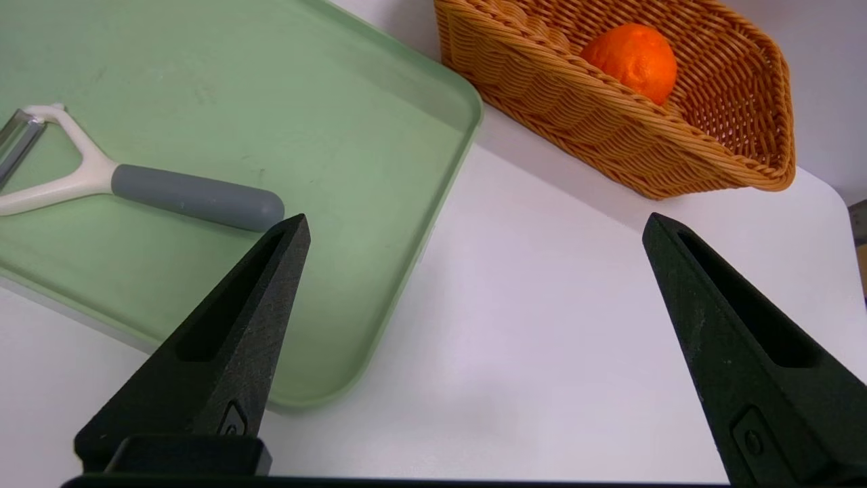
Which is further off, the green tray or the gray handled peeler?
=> The green tray.
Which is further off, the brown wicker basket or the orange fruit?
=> The brown wicker basket.
